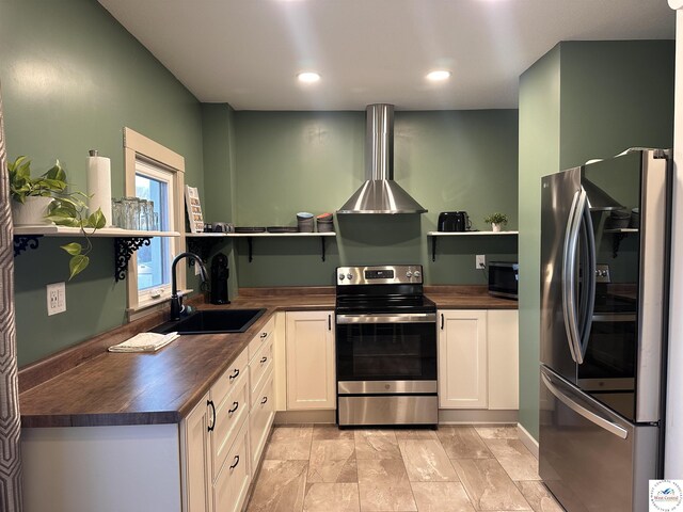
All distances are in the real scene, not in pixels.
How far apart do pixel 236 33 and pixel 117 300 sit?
4.82 ft

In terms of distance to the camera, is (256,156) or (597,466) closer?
(597,466)

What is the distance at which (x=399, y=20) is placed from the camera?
7.06 feet

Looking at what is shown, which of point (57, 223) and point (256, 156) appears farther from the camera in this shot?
point (256, 156)

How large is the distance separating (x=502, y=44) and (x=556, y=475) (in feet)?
7.58

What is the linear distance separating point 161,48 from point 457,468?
295cm

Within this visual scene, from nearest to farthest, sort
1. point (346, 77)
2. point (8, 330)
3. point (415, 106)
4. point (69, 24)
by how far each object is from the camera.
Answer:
point (8, 330) < point (69, 24) < point (346, 77) < point (415, 106)

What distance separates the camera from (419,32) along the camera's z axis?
228 cm

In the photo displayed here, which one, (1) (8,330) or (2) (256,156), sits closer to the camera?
(1) (8,330)

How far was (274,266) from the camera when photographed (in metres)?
3.73

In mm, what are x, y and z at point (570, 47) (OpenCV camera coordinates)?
(1268, -1156, 2424)

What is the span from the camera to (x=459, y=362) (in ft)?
10.4

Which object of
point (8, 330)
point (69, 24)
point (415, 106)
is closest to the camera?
point (8, 330)

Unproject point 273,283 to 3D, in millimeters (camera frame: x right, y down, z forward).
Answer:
(-577, 232, 3729)

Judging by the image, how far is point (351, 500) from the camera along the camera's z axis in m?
2.30

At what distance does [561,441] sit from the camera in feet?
7.09

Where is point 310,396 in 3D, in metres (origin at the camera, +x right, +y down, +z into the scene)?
(-0.23, 1.02, 3.20)

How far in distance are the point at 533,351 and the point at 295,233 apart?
191 cm

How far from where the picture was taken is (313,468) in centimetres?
263

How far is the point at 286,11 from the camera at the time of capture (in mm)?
2045

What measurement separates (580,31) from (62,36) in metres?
2.44

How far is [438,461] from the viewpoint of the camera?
8.87 ft

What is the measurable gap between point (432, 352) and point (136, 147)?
7.54 feet
